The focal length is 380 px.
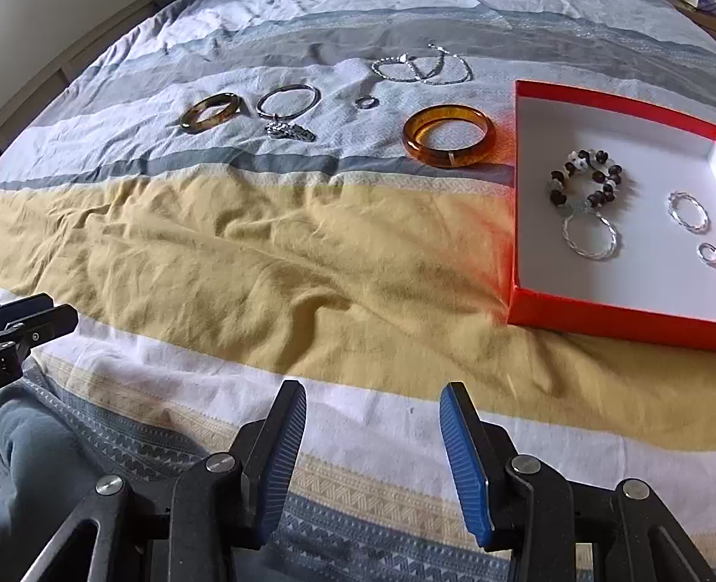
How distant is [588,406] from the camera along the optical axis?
0.539 ft

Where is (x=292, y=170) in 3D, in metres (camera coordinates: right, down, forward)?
(-0.056, -0.101, 0.308)

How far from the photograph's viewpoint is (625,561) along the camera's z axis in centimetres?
4.3

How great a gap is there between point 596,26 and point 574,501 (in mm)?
659

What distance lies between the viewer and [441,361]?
0.632 ft

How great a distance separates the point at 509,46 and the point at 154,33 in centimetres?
105.7

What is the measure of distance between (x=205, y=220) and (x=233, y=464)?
252mm

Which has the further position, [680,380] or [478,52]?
[478,52]

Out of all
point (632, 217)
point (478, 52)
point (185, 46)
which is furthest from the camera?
point (185, 46)

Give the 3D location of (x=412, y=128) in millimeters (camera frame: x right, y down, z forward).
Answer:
(45, -135, 297)

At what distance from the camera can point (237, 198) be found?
0.30 metres

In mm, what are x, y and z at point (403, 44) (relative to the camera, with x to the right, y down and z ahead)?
(54, -311, 408)

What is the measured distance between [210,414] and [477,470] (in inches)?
6.28

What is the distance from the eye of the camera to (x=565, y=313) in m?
0.17

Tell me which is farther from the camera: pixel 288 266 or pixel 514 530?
pixel 288 266

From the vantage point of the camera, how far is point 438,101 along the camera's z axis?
0.32 meters

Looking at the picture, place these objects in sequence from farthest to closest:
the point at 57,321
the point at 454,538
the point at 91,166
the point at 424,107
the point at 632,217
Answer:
1. the point at 91,166
2. the point at 424,107
3. the point at 632,217
4. the point at 57,321
5. the point at 454,538

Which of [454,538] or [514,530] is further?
[454,538]

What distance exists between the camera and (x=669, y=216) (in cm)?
21.1

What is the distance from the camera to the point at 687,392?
150 millimetres

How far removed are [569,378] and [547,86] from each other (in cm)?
23.2

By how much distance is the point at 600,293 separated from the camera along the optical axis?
0.20 meters

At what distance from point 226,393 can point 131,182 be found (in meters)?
0.29
